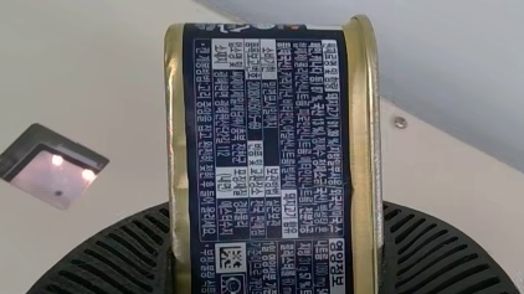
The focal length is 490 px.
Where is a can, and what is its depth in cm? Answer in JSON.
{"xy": [275, 155], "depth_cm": 10.3}
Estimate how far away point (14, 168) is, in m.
0.337
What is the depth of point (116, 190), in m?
0.350
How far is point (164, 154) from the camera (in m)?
0.385
